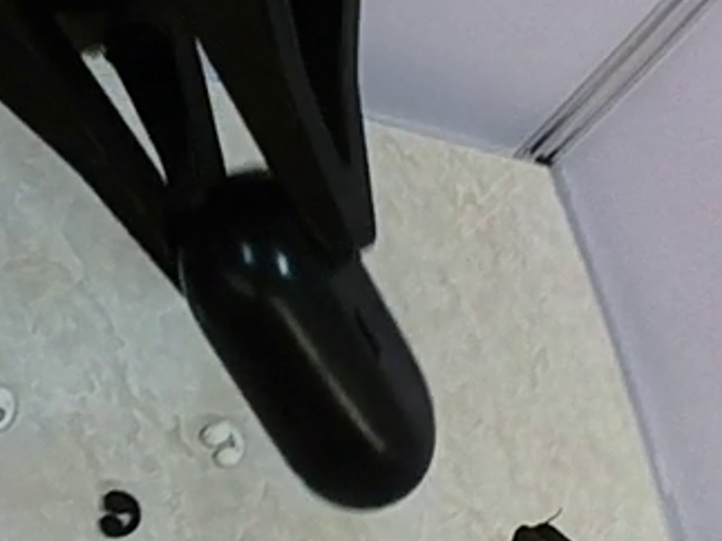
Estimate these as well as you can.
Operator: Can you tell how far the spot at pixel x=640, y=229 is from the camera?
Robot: approximately 75.7 cm
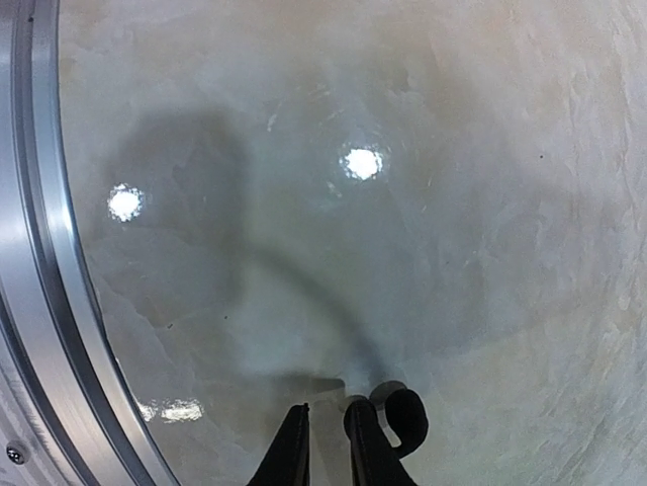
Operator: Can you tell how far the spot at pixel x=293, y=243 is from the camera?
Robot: approximately 9.4 cm
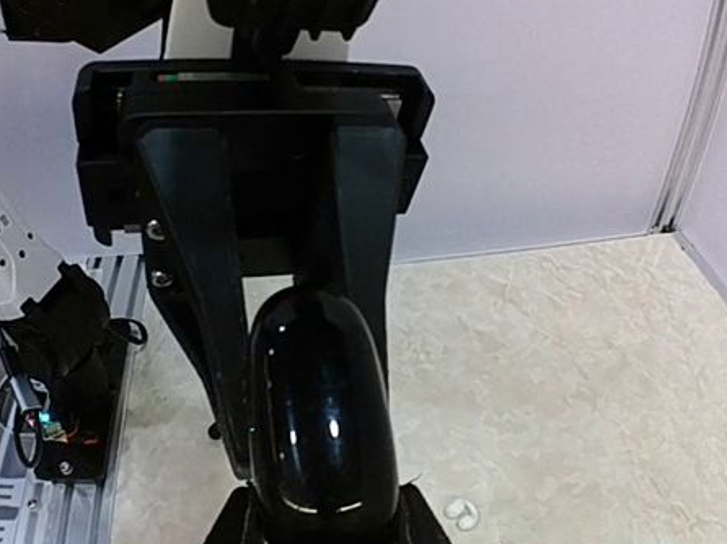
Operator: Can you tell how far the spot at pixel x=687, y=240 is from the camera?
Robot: approximately 72.2 cm
